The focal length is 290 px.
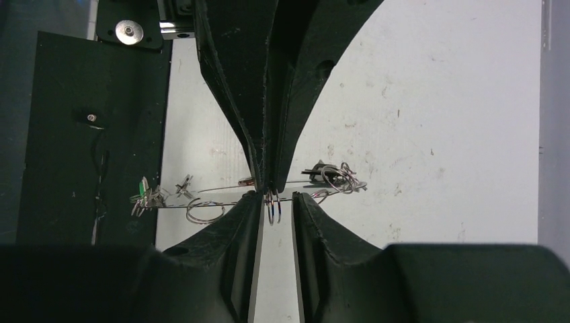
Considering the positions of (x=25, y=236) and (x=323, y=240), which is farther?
(x=25, y=236)

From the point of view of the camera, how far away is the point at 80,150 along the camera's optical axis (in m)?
0.318

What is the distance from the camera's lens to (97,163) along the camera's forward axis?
0.323 metres

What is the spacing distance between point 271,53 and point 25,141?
0.333 meters

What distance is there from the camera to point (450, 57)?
51.2 cm

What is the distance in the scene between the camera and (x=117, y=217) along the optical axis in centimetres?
32.9

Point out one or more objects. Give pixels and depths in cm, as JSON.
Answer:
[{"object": "green-tagged key", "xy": [142, 188], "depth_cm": 33.9}]

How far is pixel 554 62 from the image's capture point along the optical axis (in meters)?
0.615

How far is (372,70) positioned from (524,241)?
460mm

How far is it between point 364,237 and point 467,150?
259 millimetres

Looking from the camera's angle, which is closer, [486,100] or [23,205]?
[23,205]

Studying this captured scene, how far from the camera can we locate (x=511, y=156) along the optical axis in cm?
55.8

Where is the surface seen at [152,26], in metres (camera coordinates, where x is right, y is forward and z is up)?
(-0.154, 0.344, 0.160)

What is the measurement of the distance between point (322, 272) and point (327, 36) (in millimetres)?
72

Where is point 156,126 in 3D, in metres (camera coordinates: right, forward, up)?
(-0.150, 0.346, 0.042)

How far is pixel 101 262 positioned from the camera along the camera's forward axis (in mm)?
33

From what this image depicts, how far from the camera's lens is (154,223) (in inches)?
13.49

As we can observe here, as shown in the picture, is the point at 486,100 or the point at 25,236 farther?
the point at 486,100
